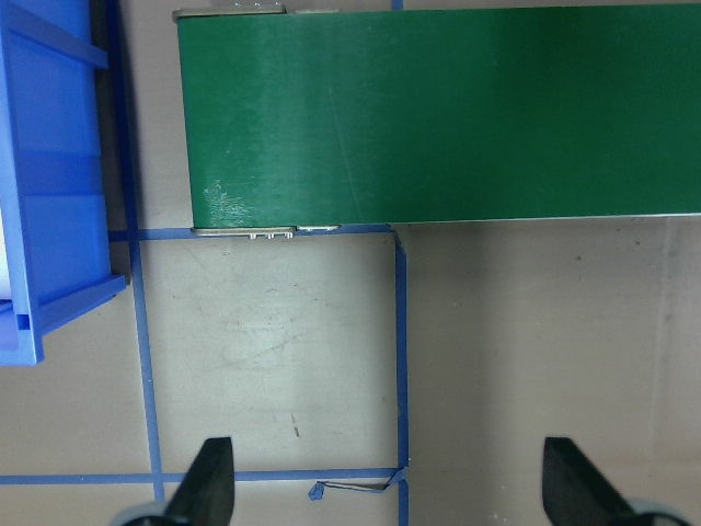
### Let me know the depth of point 383,486. Report lengths in centimeters. No need to be exact. Digits only.
50

### How far off is point 424,473 from whoever took this picture in centimeters? No need to be exact. Digits only.
49

### How far is point 673,490 from me, looking through this camera in centimeters? No need to be exact. Digits only.
50

### How far back from the lens is point 79,79 in centimeters? No need to be exact. Digits only.
40

